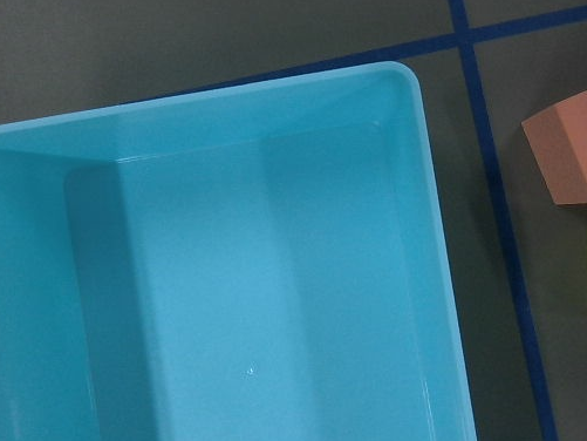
From the viewpoint of this photo, the point at (280, 97) is 0.29 m away.
From the viewpoint of this photo, the point at (397, 377) is 0.36 m away.
From the viewpoint of this photo, the point at (245, 68) is 0.37 m away.
From the viewpoint of this photo, the point at (274, 162) is 0.37 m away.
From the viewpoint of this photo, the point at (503, 420) is 0.36 m away.
From the viewpoint of this photo, the point at (245, 420) is 0.37 m away.
